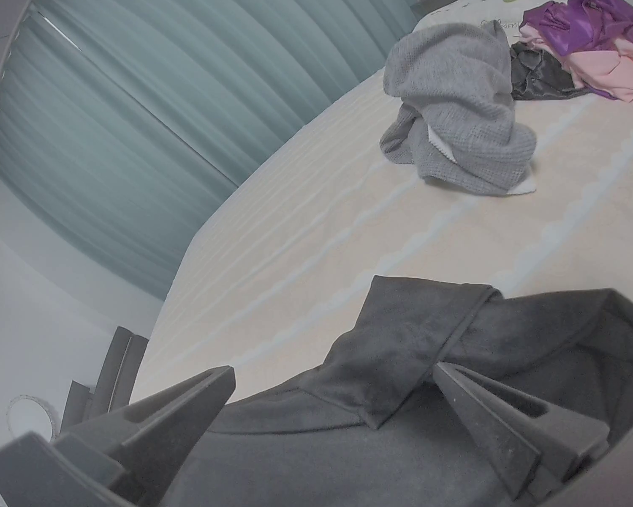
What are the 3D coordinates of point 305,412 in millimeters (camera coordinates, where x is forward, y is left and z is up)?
(147, 10, -123)

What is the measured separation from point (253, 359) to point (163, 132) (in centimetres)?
149.2

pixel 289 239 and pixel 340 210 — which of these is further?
pixel 289 239

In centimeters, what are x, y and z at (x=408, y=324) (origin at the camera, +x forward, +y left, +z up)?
(12.2, -5.6, -4.3)

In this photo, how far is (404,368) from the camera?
0.355 ft

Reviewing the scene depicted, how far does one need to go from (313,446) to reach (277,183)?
0.570 m

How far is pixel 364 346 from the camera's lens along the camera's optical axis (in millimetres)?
131

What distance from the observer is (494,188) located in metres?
0.137

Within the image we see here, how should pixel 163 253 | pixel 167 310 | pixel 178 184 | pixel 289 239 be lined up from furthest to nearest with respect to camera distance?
pixel 163 253 → pixel 178 184 → pixel 167 310 → pixel 289 239

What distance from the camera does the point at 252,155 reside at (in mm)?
1279

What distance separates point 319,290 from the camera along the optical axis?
0.740 ft

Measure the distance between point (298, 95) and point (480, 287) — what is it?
1.325 metres

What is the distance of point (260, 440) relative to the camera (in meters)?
0.158

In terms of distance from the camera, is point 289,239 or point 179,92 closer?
point 289,239

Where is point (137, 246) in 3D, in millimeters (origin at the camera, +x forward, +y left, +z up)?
(1589, 1551, 73)

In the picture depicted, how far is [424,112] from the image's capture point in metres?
0.178

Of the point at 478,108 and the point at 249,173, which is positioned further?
the point at 249,173

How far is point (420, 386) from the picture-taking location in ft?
0.338

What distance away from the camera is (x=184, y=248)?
168.0 centimetres

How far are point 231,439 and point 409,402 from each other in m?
0.195

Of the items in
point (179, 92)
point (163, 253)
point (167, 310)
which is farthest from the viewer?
point (163, 253)

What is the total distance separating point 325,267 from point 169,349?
1.619 feet

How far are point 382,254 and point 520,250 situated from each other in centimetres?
11.3
